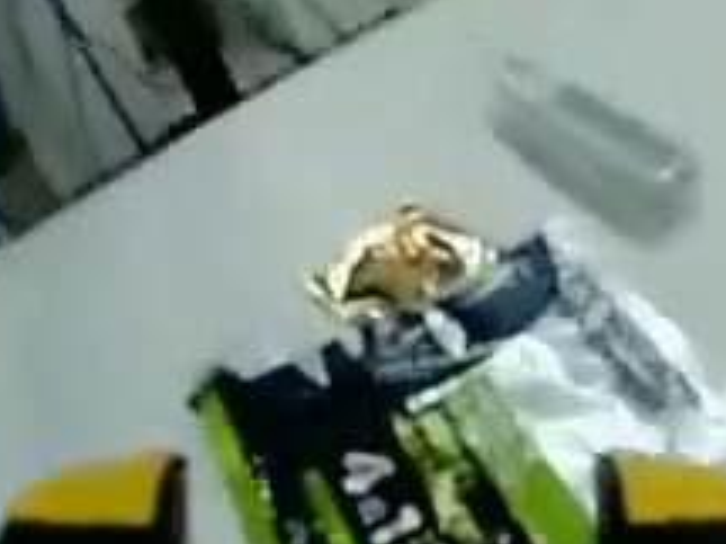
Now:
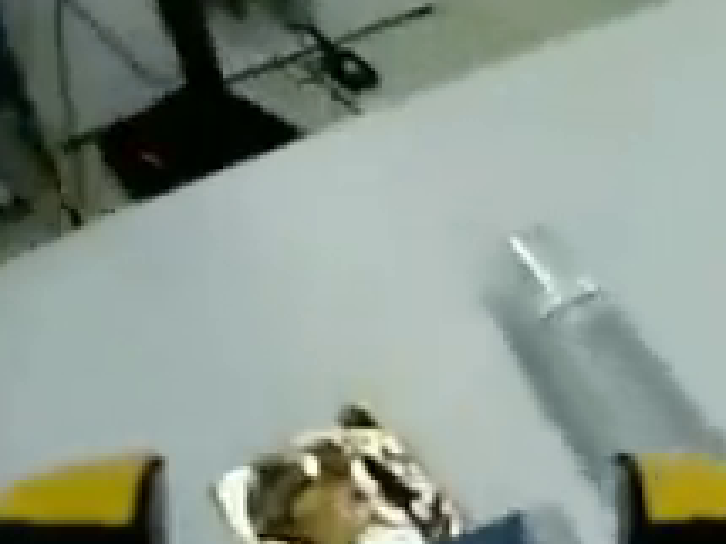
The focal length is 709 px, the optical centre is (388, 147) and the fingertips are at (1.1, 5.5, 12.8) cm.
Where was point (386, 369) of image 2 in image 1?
[418, 183]
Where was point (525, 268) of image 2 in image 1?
[515, 96]
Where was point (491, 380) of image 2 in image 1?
[503, 167]
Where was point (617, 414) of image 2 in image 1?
[605, 165]
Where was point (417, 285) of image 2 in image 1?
[432, 126]
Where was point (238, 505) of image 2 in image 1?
[324, 286]
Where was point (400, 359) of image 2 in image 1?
[427, 174]
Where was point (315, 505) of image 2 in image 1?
[386, 270]
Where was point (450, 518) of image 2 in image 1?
[491, 256]
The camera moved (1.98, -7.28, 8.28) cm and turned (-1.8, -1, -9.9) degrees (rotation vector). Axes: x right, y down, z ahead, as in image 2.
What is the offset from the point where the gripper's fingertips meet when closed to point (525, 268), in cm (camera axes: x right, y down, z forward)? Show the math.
In image 1: (515, 96)
Lens distortion: small
Corrected for the turn = (515, 96) rotated by (1.8, 1, 9.9) degrees = (537, 97)
Shift in y = 97 − 268 = -171 px
Pixels from centre = 97 − 147 = -50 px
Depth = (focal length × move down − pixels from centre × move ahead) ÷ shift = (709 × (-7.28) − (-50) × 8.28) ÷ (-171) = (-5161.52 − (-414)) ÷ (-171) = -4747.52 ÷ (-171) = 27.8 cm
Right of the camera ≈ 5.5 cm
Down from the camera ≈ 4.9 cm
Offset = (right, down, depth) − fingertips = (5.5, 4.9, 27.8) − (1.1, 5.5, 12.8) = (4.4, -0.6, 15.0) cm
Between the fingers? no
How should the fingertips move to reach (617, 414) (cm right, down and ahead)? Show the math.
In image 1: (605, 165)
Lens distortion: too large to triangulate
Estimated depth ≈ 21.6 cm
Right of the camera ≈ 7.6 cm
Down from the camera ≈ 8.9 cm
Offset = (right, down, depth) − fingertips = (7.6, 8.9, 21.6) − (1.1, 5.5, 12.8) = (6.5, 3.4, 8.8) cm
Between the fingers? no
